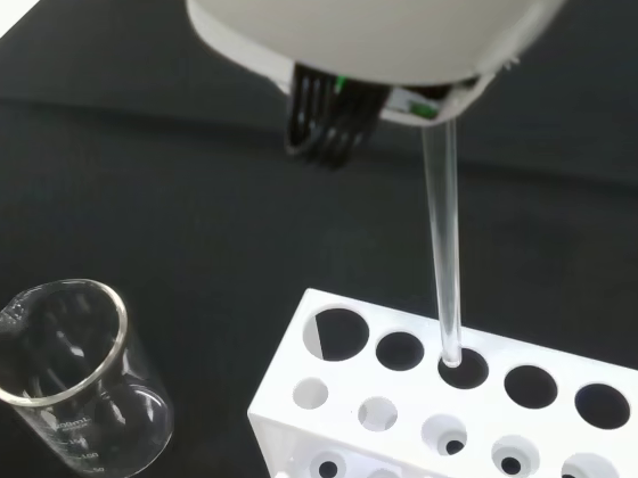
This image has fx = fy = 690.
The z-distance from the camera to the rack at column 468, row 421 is 29 centimetres.
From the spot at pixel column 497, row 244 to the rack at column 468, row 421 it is 20 centimetres.
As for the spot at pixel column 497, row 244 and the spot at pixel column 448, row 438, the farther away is the spot at pixel column 497, row 244.
